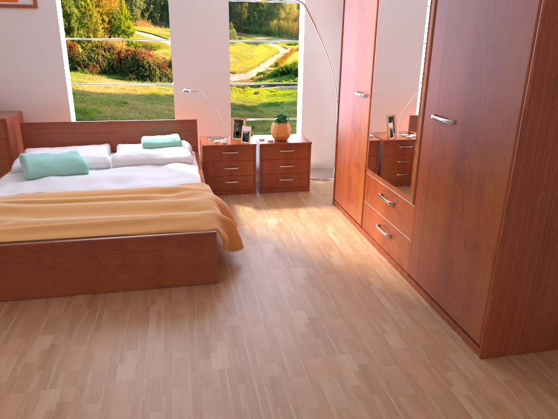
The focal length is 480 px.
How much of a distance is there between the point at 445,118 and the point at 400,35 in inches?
24.9

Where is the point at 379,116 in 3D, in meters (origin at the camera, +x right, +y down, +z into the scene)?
(0.59, -0.55, 2.85)

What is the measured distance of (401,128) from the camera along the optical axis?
2578 mm

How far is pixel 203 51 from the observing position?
14.0 ft

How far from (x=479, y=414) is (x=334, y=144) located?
3400mm

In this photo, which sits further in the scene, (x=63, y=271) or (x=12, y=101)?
(x=12, y=101)

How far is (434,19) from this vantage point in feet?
7.27

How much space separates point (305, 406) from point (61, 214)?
1699 mm

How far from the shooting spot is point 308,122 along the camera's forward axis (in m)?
4.68

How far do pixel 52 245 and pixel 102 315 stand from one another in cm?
42

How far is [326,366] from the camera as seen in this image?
6.37ft

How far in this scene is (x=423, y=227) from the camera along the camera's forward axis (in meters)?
2.42

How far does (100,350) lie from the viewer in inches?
79.4

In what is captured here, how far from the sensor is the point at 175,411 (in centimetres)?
170

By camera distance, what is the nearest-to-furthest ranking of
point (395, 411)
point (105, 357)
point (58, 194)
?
point (395, 411)
point (105, 357)
point (58, 194)

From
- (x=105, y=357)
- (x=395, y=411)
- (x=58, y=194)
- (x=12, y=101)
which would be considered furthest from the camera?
(x=12, y=101)

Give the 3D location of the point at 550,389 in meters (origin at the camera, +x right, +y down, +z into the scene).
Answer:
(1.03, 0.68, 1.83)

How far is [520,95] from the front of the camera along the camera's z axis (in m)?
1.68

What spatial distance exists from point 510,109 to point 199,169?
245 centimetres

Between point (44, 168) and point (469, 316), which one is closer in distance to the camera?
point (469, 316)

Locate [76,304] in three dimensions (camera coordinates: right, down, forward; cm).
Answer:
(-99, 46, 236)

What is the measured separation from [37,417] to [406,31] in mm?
2336

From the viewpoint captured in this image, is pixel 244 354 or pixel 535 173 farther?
pixel 244 354
